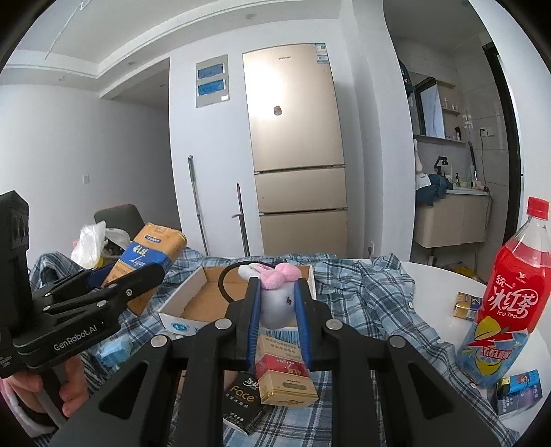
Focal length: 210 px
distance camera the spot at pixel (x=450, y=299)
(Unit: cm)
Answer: That's 28.0 centimetres.
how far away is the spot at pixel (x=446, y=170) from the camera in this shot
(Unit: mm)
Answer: Approximately 1322 millimetres.
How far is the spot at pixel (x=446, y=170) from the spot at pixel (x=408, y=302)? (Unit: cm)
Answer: Best guess: 173.9 centimetres.
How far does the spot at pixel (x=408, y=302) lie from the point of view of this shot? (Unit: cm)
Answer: 28.6 centimetres or so.
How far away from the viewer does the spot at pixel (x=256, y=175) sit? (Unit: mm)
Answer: Roughly 1208 millimetres.
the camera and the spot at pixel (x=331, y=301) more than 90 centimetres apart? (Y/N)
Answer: N.
